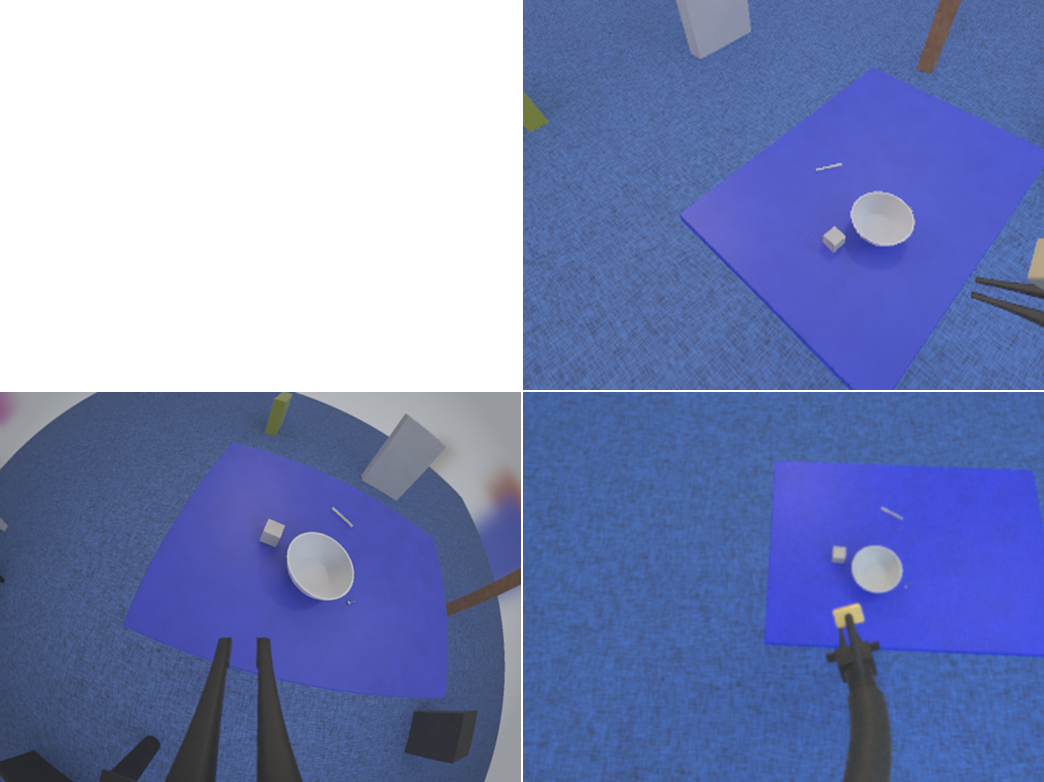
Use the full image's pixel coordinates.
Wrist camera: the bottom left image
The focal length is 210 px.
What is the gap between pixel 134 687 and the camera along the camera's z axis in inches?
31.12

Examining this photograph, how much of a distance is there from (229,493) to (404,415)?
1.967m

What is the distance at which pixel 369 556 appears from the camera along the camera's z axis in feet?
1.330

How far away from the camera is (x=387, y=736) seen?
92.1 cm

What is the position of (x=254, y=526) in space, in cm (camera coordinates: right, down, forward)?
(-1.0, -11.0, 36.7)

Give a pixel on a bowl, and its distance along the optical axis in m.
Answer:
(319, 566), 0.359 m

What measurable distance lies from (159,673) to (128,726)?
34.8 cm

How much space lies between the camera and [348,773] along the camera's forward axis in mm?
800

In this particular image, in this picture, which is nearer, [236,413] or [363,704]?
[363,704]

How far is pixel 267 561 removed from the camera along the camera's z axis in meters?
0.345

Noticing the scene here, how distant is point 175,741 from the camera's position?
0.737m

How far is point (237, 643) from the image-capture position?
0.940 ft

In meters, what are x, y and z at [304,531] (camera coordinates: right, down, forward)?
(0.084, -0.106, 0.386)

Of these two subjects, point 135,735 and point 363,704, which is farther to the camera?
point 363,704

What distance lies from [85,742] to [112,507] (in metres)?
1.463

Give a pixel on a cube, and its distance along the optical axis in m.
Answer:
(272,532), 0.332 m

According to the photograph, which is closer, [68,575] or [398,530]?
[398,530]

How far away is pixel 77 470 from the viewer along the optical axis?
1.159 meters

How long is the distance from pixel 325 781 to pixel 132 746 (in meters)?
1.057
